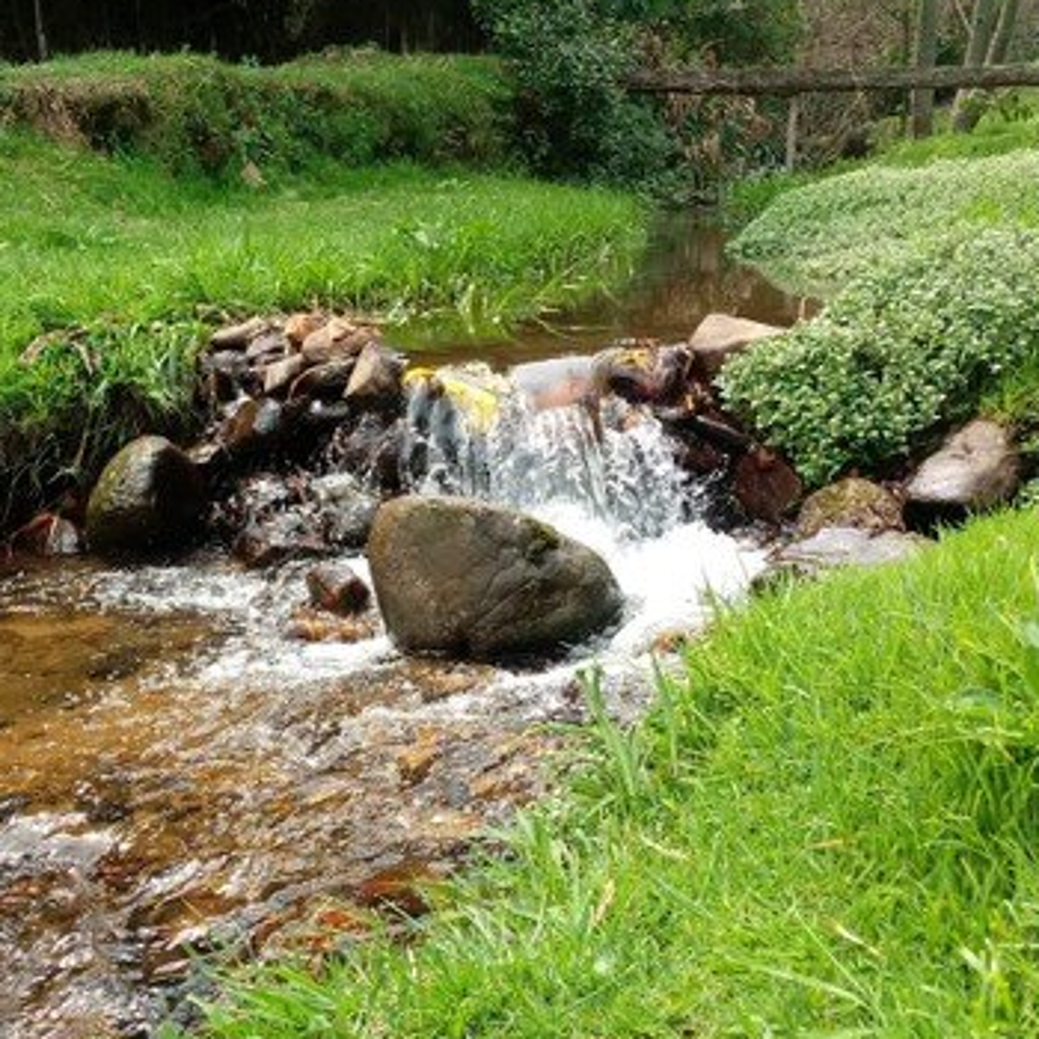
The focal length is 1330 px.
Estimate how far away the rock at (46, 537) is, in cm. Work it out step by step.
Edges: (11, 539), (81, 539)
Physical size: about 35.7 cm
Size in the image = 81 - 11 = 70 px
Distance = focal length * physical size / size in the image = 1330 * 35.7 / 70 = 678.3 cm
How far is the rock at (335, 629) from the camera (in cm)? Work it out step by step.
Edges: (285, 624), (374, 636)
Physical size: about 37.7 cm
Size in the image = sqrt((374 - 285)^2 + (636 - 624)^2) = 90 px
Distance = focal length * physical size / size in the image = 1330 * 37.7 / 90 = 557.1 cm
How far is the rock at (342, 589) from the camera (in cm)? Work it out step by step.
Edges: (307, 591), (370, 591)
Physical size: about 27.7 cm
Size in the image = 370 - 307 = 63 px
Distance = focal length * physical size / size in the image = 1330 * 27.7 / 63 = 584.8 cm
